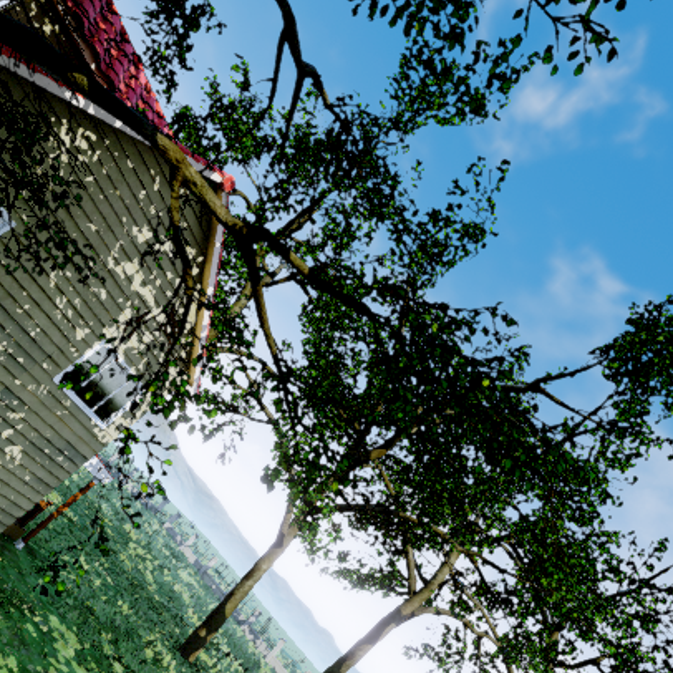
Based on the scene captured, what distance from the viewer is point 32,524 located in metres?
17.0

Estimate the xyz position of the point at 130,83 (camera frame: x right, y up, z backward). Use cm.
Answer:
(-400, 480, -1044)

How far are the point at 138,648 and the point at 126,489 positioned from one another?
32.5m

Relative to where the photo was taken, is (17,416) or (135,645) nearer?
(17,416)

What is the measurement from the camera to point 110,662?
13327 millimetres

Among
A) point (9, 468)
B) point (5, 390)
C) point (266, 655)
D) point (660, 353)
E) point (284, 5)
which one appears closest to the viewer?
point (284, 5)

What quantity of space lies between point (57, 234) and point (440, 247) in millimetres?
15421

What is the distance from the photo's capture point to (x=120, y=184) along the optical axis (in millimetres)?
10235

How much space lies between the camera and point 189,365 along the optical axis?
13337 mm

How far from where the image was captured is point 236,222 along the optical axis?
501cm

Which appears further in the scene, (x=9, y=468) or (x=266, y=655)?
(x=266, y=655)

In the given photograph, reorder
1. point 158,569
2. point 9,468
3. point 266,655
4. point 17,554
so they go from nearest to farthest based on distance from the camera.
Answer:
point 9,468 → point 17,554 → point 158,569 → point 266,655

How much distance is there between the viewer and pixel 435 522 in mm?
21095

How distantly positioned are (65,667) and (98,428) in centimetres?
555

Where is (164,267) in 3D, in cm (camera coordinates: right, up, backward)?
(-381, 146, -1166)

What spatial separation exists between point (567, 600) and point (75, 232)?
21836 millimetres

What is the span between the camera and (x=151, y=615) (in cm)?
2071

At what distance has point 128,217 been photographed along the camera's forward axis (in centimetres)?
1062

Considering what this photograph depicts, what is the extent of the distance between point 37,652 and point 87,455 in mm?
4386

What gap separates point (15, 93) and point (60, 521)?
57.9 feet

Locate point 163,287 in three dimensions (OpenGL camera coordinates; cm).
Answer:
(-392, 105, -1184)

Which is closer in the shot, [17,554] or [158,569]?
[17,554]

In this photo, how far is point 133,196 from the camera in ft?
34.5
